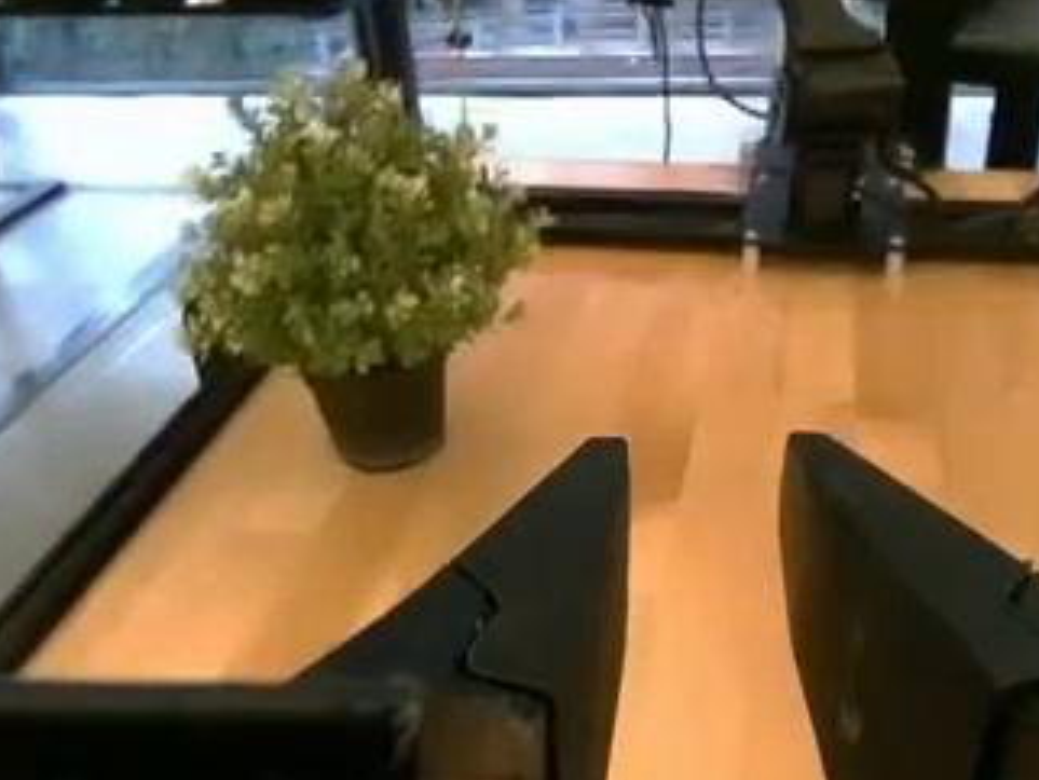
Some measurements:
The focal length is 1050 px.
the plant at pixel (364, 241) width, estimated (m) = 0.167
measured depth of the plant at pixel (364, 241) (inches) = 20.1
